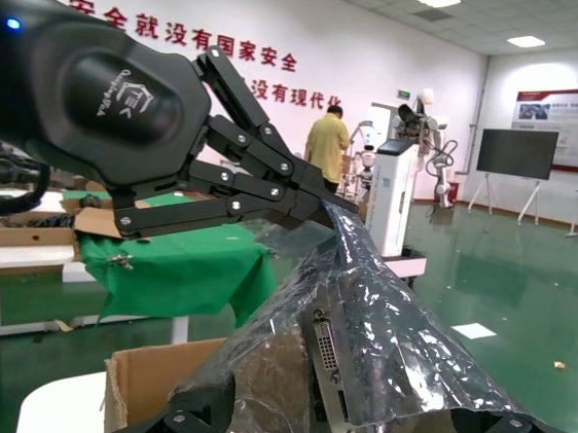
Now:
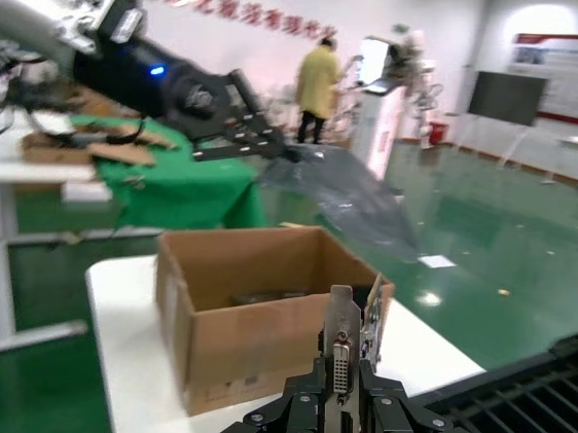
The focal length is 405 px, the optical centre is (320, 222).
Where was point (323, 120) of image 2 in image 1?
[336, 185]
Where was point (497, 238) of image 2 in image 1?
[533, 299]
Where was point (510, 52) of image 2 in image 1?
[513, 110]
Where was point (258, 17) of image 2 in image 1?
[264, 93]
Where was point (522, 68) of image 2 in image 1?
[526, 124]
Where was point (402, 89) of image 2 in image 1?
[417, 148]
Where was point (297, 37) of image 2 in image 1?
[304, 108]
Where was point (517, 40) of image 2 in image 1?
[519, 98]
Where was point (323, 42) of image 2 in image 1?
[329, 110]
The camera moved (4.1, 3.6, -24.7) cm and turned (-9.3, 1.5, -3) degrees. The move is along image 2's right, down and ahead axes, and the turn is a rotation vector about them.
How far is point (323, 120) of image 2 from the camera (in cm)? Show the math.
Match in image 1: (336, 185)
Lens distortion: small
Without the rotation = (336, 185) rotated by (9.3, -1.5, 3) degrees = (329, 118)
Parallax in x = 329 - 323 = 6 px, too small to triangulate
Depth ≈ 565.0 cm
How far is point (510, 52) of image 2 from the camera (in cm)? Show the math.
Match in image 1: (513, 110)
Lens distortion: small
Without the rotation = (513, 110) rotated by (9.3, -1.5, 3) degrees = (519, 48)
Parallax in x = 519 - 510 = 9 px, too small to triangulate
Depth ≈ 779.3 cm
